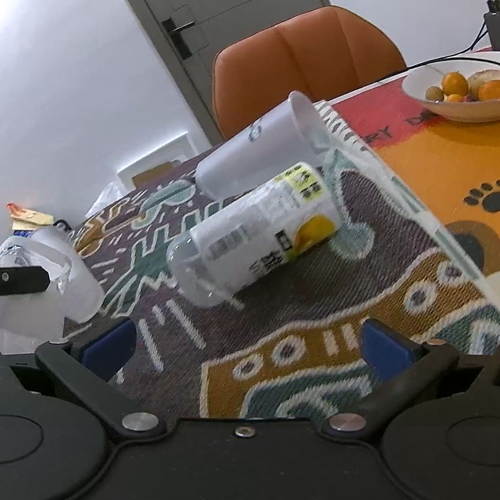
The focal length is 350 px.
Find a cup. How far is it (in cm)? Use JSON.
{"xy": [291, 133], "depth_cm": 32.1}
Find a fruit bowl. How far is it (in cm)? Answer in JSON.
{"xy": [427, 75], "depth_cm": 40.1}
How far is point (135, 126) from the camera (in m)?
1.701
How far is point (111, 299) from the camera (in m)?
0.364
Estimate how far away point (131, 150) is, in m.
1.766
